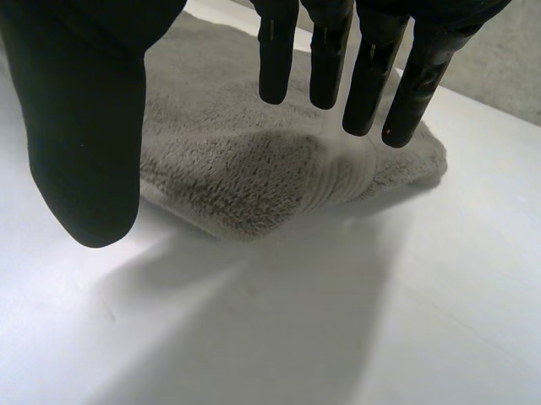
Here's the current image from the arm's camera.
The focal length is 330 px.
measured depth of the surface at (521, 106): 538 mm
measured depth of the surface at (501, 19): 510 mm
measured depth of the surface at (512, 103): 542 mm
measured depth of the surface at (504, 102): 549 mm
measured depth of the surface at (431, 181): 341 mm
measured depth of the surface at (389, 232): 279 mm
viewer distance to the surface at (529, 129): 502 mm
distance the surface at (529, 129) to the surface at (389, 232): 396 mm
